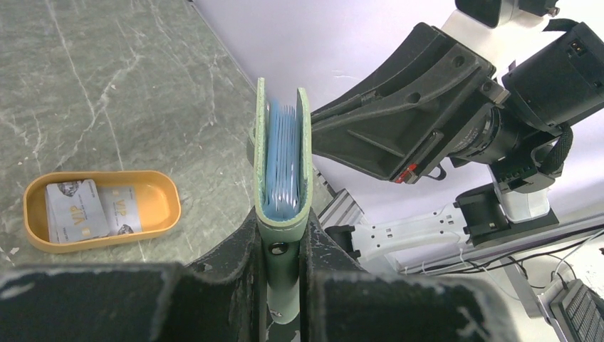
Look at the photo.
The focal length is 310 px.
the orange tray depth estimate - 52 cm.
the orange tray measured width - 11 cm.
